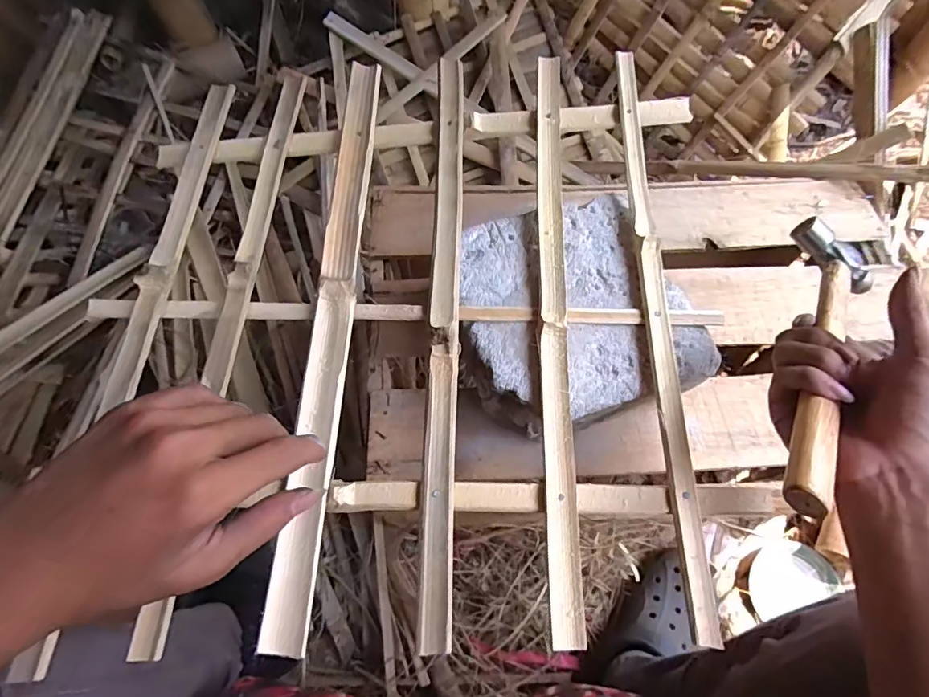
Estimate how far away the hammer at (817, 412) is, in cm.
32.5
